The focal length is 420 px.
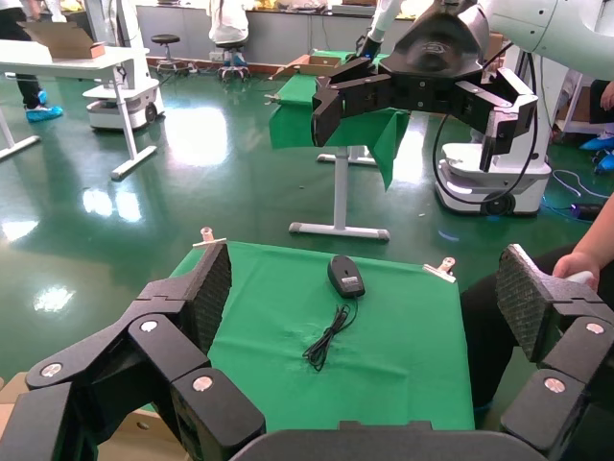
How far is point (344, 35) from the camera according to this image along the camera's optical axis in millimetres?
5319

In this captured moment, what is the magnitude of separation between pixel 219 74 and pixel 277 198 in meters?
3.568

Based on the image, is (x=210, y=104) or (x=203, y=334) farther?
(x=210, y=104)

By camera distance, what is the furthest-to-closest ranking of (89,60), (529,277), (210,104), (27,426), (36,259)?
(210,104)
(89,60)
(36,259)
(529,277)
(27,426)

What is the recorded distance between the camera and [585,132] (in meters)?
3.723

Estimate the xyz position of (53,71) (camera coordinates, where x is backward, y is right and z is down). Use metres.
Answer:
(-2.887, -1.668, -1.050)

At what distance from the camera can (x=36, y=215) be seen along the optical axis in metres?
2.718

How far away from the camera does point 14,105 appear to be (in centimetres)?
454.6

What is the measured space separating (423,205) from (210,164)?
169.6 cm

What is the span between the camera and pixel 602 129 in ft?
12.019

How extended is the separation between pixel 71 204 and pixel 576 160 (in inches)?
157.22

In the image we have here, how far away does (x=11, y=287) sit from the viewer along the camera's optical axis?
7.075 ft

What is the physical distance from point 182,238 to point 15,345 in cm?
94.4

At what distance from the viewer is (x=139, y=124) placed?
420.8 cm

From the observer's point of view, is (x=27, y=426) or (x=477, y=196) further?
(x=477, y=196)

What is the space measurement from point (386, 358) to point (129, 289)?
174.7cm

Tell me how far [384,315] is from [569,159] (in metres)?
3.536

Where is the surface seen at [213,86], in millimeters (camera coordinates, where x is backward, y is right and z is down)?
(-5322, -1152, -1789)

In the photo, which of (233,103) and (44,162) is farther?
(233,103)

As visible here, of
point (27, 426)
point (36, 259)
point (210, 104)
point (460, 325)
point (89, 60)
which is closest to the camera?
point (27, 426)

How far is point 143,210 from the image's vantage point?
277.6 cm

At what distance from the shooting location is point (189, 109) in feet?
14.819

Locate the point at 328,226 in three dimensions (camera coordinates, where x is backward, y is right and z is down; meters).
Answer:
(-2.538, 0.137, -0.025)
